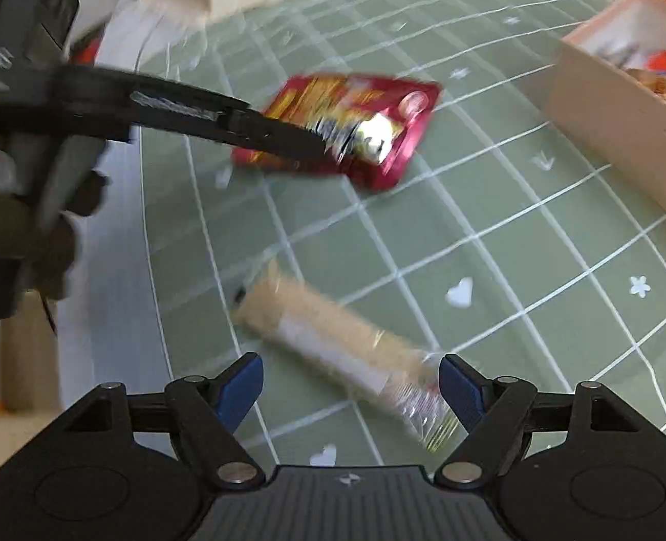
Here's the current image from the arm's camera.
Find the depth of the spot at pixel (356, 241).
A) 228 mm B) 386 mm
A) 228 mm
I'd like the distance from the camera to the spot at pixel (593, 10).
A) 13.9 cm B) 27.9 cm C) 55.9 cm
B) 27.9 cm
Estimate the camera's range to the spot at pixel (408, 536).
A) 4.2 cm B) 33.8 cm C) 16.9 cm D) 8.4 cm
A) 4.2 cm
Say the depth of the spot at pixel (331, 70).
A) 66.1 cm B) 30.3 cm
B) 30.3 cm
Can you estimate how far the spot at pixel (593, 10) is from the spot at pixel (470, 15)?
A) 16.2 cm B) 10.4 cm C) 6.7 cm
A) 16.2 cm
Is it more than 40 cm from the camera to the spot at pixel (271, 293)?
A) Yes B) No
B) No
